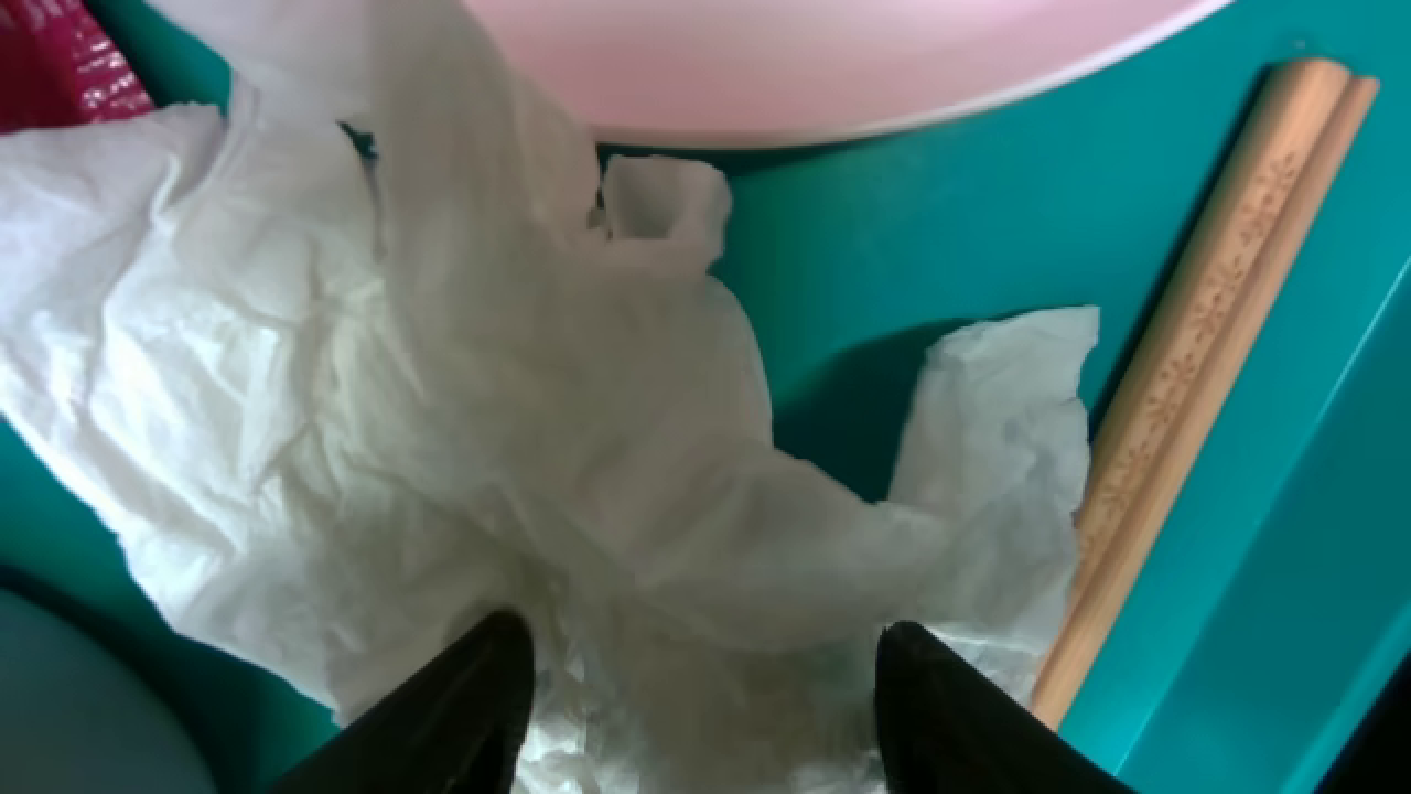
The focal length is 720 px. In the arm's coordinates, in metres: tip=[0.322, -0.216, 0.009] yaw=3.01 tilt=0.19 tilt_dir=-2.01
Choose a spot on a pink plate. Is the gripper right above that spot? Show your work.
Pink plate: pixel (684, 73)
Going straight down, the gripper lands at: (700, 652)
Offset right in the picture ≈ -0.003 m
Offset up in the picture ≈ 0.069 m
Picture right, in the arm's axes = (cos(yaw), sin(yaw)) = (cos(3.01), sin(3.01)) = (-0.991, 0.131)
Picture up, in the arm's axes = (-sin(yaw), cos(yaw)) = (-0.131, -0.991)
Move = offset right · picture right + offset up · picture up = -0.003 · (-0.991, 0.131) + 0.069 · (-0.131, -0.991) = (-0.006, -0.069) m
New position = tip + move = (0.322, -0.216) + (-0.006, -0.069) = (0.316, -0.285) m
Length of the move = √((-0.006)² + (-0.069)²) = 0.069 m
Lined up (within 0.02 m)? 0.069 ≥ 0.02, so no
